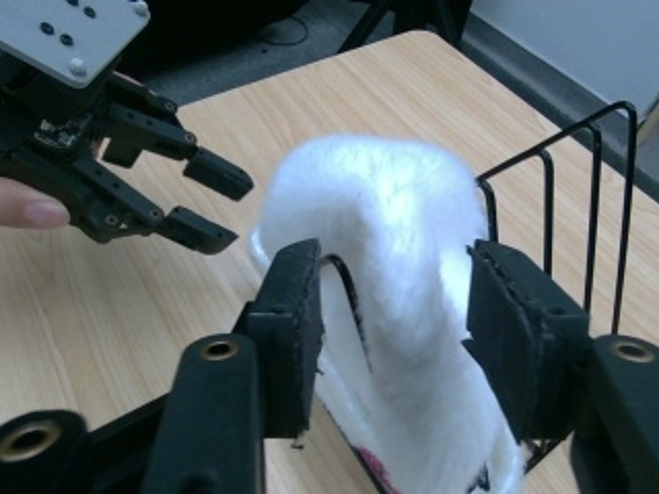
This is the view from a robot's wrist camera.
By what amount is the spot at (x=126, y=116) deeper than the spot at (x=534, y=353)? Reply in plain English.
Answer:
About 18.3 centimetres.
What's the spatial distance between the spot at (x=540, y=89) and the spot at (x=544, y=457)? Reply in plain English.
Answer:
They're about 146.1 centimetres apart.
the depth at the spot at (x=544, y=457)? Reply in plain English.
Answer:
26.9 centimetres from the camera.
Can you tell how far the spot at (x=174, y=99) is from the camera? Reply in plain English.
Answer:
Approximately 144.2 centimetres.
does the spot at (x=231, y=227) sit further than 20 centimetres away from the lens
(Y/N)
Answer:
Y.
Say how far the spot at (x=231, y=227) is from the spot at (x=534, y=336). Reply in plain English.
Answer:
About 32.2 centimetres, straight-line.
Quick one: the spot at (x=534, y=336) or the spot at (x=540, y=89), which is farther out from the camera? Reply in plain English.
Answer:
The spot at (x=540, y=89), by depth.
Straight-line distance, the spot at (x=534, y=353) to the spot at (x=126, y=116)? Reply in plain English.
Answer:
Around 25.0 centimetres.
